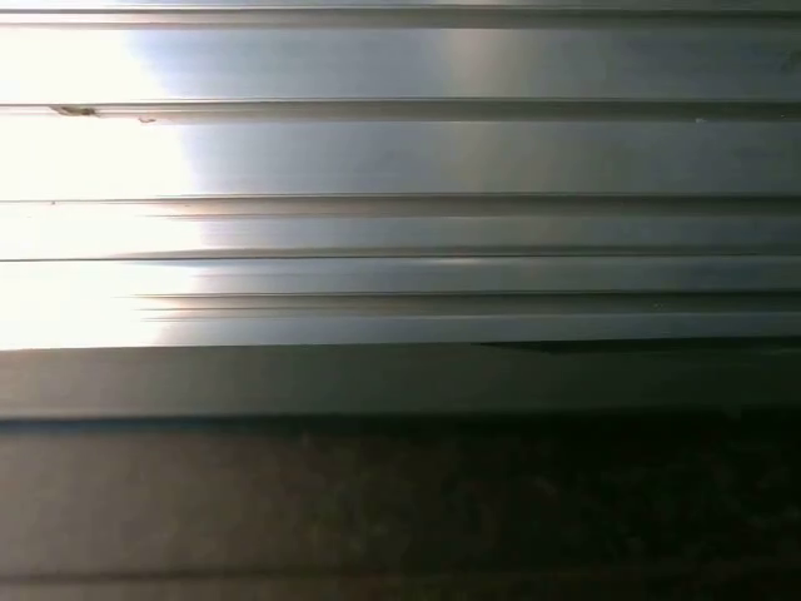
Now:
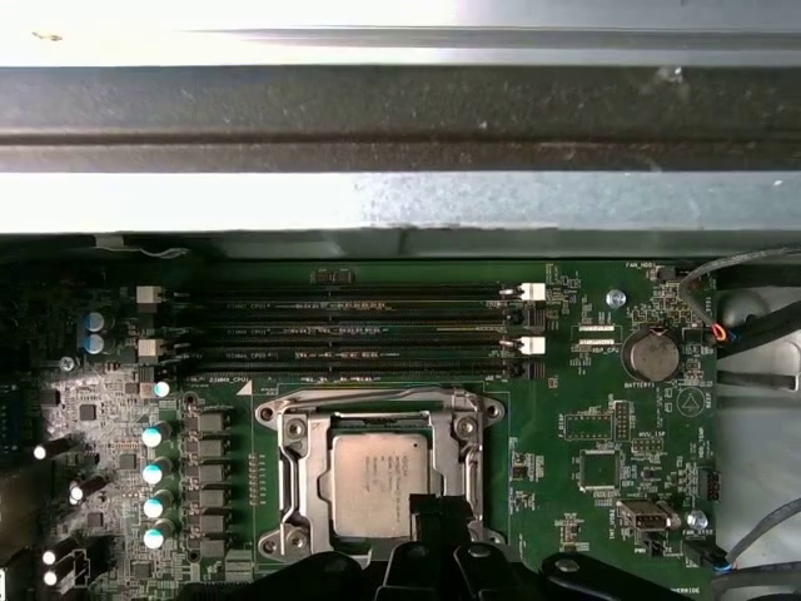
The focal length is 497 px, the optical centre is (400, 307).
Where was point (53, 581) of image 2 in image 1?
out of view
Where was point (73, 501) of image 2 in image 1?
out of view
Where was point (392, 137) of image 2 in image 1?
moved
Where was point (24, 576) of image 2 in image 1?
out of view
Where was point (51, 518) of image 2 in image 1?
out of view
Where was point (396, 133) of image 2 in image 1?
moved
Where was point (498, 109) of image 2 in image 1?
moved
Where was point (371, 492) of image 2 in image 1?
out of view
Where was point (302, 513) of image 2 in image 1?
out of view
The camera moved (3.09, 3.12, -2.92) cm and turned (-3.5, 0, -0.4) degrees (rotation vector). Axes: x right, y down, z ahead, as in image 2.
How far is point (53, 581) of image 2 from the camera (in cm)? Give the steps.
In image 1: out of view, so can't triangulate
Depth ≈ 19.3 cm
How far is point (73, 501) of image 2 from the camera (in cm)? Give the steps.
In image 1: out of view, so can't triangulate
Depth ≈ 20.2 cm
